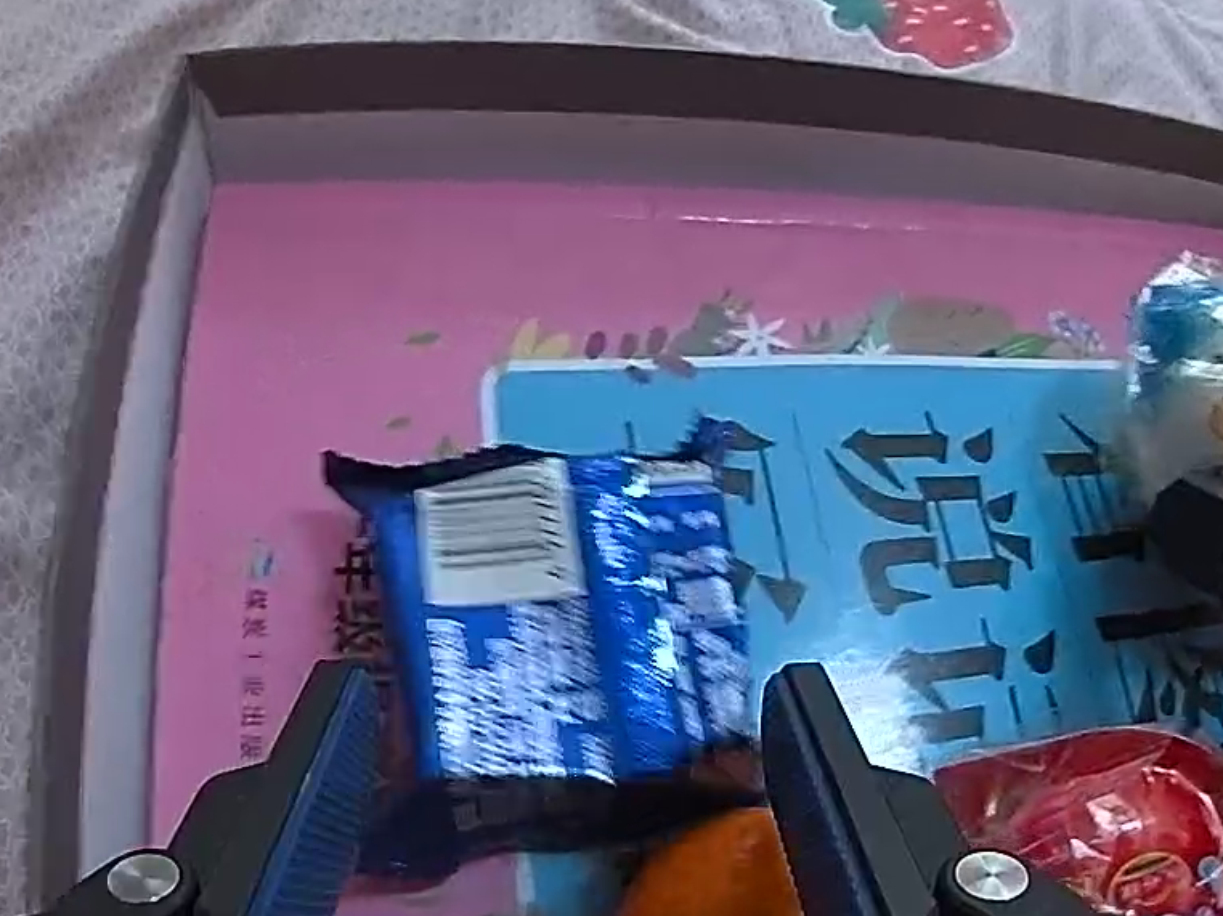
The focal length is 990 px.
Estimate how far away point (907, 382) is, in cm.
19.6
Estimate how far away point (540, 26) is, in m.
0.242
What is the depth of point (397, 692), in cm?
13.2
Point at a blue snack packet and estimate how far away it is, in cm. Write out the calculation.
Location: (564, 621)
Endpoints: (525, 449), (563, 848)
Apparent size = sqrt((563 - 525)^2 + (848 - 449)^2) = 401 px
Actual size: about 5.9 cm
Distance = focal length * actual size / apparent size = 990 * 5.9 / 401 = 14.6 cm
